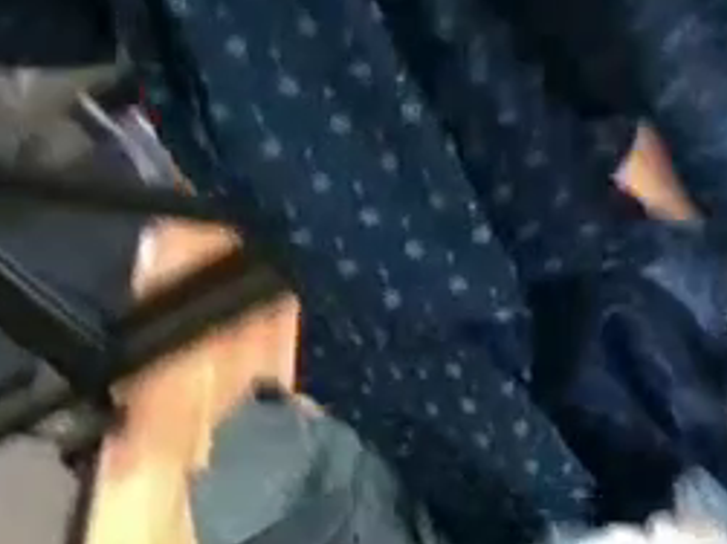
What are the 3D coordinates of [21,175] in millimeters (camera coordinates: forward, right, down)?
(657, -213, -59)

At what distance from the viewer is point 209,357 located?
0.71 m

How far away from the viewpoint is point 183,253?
2.759ft

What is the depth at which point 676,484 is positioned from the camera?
31.0cm

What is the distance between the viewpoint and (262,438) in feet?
1.82

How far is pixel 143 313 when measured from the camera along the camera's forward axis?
0.79 m

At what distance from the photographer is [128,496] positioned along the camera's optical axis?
65.0 cm

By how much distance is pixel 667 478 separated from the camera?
1.016 ft

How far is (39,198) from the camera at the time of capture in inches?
26.18

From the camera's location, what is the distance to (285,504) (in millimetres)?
492
